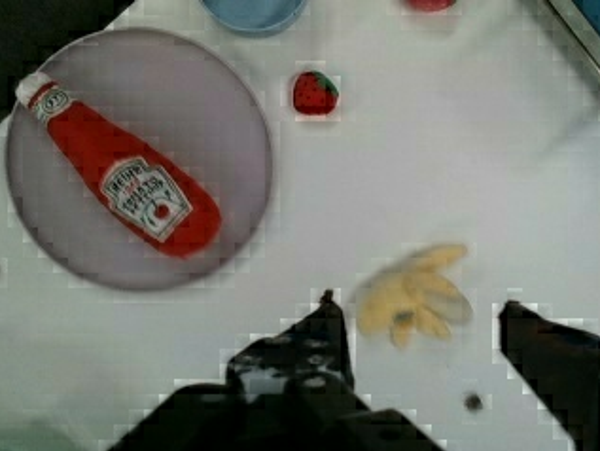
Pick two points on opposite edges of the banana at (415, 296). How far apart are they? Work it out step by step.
Actual size ≈ 10.5 cm
Edges: (355, 309), (457, 288)
Apparent size = √((457 - 355)² + (309 - 288)²) = 104 px
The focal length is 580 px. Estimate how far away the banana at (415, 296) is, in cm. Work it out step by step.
Depth = focal length × actual size / apparent size = 580 × 10.5 / 104 = 58.6 cm
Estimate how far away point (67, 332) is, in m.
0.584
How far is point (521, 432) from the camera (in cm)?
58.5
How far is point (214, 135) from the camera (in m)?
0.577
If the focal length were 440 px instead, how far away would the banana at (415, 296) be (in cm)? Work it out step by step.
Depth = focal length × actual size / apparent size = 440 × 10.5 / 104 = 44.4 cm
